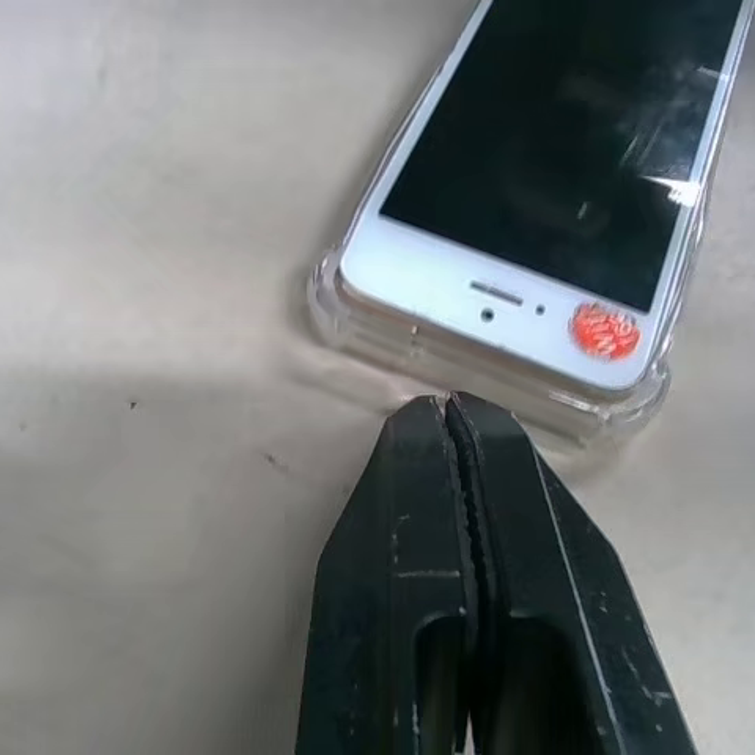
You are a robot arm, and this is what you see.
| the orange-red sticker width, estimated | 1.2 centimeters |
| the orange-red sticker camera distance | 10.5 centimeters |
